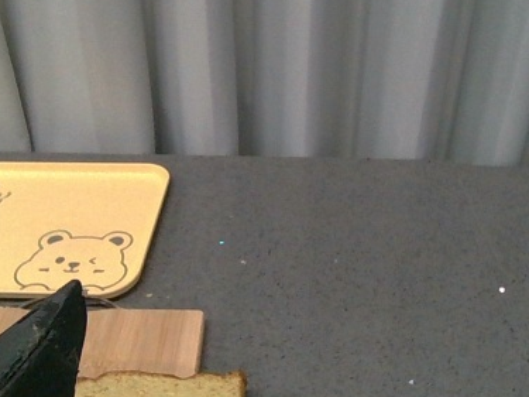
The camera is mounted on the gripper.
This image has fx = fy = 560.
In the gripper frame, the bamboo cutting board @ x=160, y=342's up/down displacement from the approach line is 10.5 inches down.
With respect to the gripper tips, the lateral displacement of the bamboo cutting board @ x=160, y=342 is 3.4 inches left.
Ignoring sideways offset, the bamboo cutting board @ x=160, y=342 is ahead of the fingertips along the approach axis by 9.3 inches.
